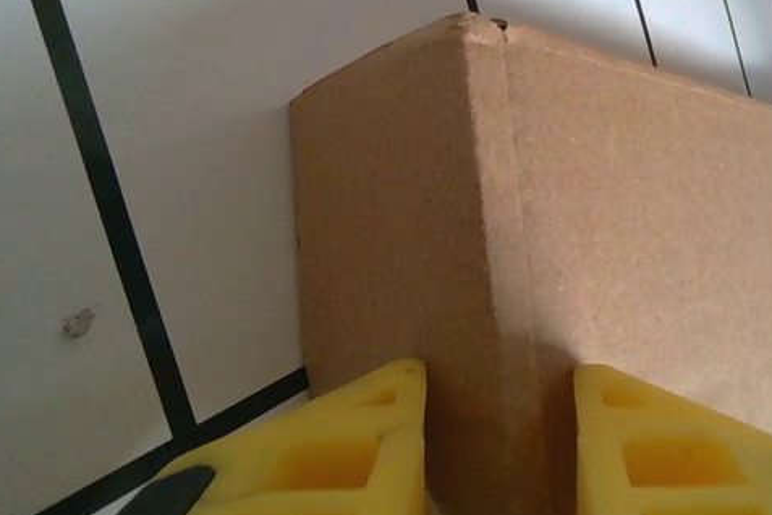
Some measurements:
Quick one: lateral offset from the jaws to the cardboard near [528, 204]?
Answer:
I need to move sideways to line up with the cardboard, and the move is 0.2 inches to the right.
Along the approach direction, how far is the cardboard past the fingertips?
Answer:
The remaining forward travel before the fingers are even with the cardboard is 0.4 inches.
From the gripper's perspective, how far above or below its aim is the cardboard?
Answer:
The up/down offset of the cardboard from the tool axis, in the gripper frame, is 1.1 inches up.
